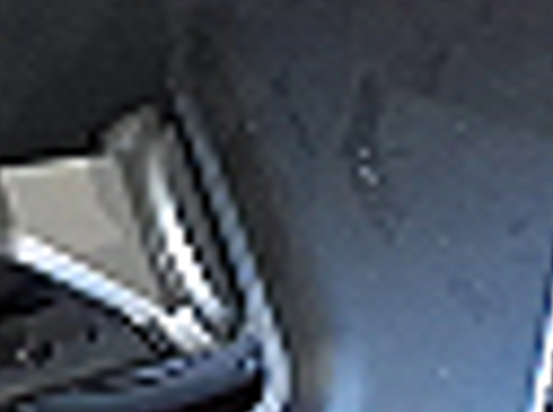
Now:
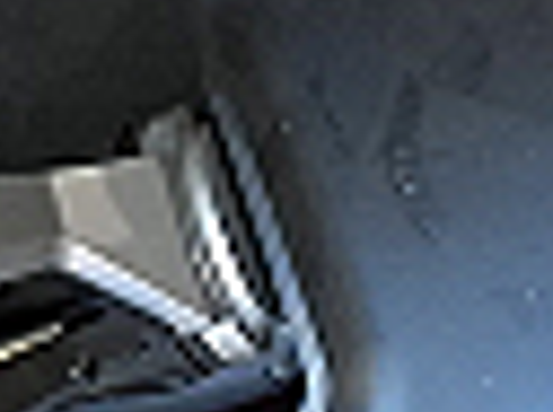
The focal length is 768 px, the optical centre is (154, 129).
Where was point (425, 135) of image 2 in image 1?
[385, 134]
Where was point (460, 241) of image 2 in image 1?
[417, 235]
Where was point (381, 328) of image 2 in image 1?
[340, 320]
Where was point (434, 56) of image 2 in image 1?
[393, 58]
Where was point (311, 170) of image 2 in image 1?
[276, 169]
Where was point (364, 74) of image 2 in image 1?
[326, 75]
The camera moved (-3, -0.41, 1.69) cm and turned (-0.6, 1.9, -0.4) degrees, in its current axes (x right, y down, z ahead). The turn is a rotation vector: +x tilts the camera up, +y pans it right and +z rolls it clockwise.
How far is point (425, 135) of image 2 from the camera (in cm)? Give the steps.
Match in image 1: (385, 134)
Lens distortion: small
Corrected for the turn = (385, 134) rotated by (0.6, -1.9, 0.4) degrees = (357, 127)
Parallax in x = 357 - 425 = -68 px
Pixels from centre = 357 - 154 = 203 px
Depth = (focal length * move right - pixels from centre * move ahead) / parallax = (768 * (-3) - 203 * 1.69) / (-68) = (-2304 - 343.07) / (-68) = -2647.07 / (-68) = 38.9 cm
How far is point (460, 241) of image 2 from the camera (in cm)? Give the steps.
Match in image 1: (417, 235)
Lens distortion: small
Corrected for the turn = (417, 235) rotated by (0.6, -1.9, 0.4) degrees = (388, 227)
Parallax in x = 388 - 460 = -72 px
Pixels from centre = 388 - 154 = 234 px
Depth = (focal length * move right - pixels from centre * move ahead) / parallax = (768 * (-3) - 234 * 1.69) / (-72) = (-2304 - 395.46) / (-72) = -2699.46 / (-72) = 37.5 cm
